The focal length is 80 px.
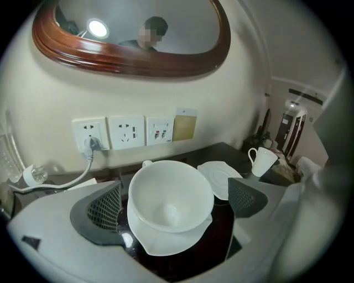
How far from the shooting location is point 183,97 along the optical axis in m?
0.254

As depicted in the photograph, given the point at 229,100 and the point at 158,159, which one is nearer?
the point at 158,159

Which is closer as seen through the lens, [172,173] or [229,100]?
[172,173]

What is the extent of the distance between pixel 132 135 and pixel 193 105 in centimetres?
22.8

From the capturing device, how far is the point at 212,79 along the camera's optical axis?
0.282m

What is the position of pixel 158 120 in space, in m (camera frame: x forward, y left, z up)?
(0.236, 0.047, 0.057)

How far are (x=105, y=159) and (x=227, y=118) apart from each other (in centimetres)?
60.3

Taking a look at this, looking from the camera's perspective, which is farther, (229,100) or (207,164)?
(229,100)

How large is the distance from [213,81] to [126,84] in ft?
1.051

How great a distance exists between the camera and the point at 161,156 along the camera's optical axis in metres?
0.295

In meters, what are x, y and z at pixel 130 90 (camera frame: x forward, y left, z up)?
(0.171, 0.107, 0.121)

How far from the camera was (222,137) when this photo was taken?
0.497 meters

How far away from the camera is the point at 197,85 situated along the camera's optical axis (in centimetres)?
26.0

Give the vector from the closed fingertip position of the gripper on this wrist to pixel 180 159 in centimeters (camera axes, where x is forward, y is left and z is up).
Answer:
(18.7, -1.3, -1.6)

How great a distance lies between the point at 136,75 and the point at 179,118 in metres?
0.175

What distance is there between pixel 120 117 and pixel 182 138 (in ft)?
0.719

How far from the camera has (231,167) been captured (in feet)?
0.829

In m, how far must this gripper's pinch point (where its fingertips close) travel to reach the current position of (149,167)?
0.046

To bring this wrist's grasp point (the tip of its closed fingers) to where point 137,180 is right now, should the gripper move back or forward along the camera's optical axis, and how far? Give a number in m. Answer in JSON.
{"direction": "back", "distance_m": 0.028}

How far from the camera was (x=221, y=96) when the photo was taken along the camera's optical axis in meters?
0.349

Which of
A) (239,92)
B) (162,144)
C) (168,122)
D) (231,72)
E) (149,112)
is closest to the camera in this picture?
(149,112)

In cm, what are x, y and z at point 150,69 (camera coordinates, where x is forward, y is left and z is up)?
(15.4, 5.6, 16.1)

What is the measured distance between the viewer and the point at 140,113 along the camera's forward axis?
20.7 centimetres

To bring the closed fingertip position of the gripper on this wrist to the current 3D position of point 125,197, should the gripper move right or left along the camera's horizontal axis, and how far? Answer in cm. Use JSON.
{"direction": "left", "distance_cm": 11.1}

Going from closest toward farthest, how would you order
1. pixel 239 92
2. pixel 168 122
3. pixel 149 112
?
1. pixel 149 112
2. pixel 168 122
3. pixel 239 92

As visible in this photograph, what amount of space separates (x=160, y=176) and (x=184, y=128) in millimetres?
227

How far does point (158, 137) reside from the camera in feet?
0.839
